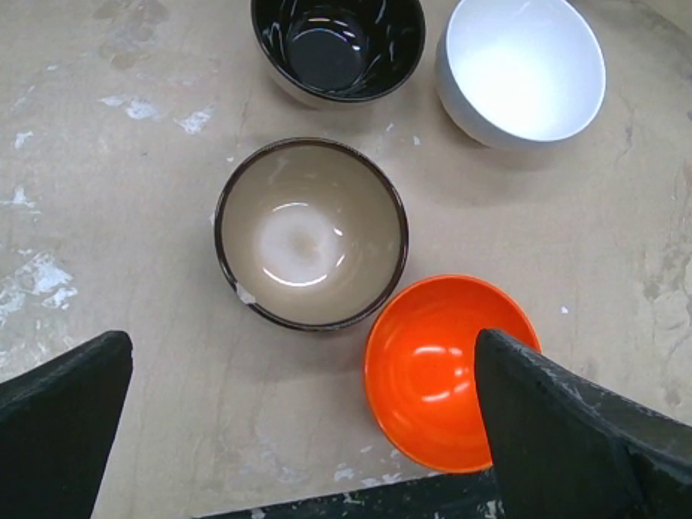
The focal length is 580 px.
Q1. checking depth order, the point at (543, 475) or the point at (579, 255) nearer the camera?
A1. The point at (543, 475)

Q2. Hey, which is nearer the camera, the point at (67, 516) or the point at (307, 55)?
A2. The point at (67, 516)

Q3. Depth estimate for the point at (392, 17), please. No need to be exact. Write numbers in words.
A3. Three hundred eighty-five millimetres

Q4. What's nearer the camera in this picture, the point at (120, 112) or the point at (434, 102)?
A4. The point at (120, 112)

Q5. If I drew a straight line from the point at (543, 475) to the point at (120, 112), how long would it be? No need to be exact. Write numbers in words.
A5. Three hundred fifty-two millimetres

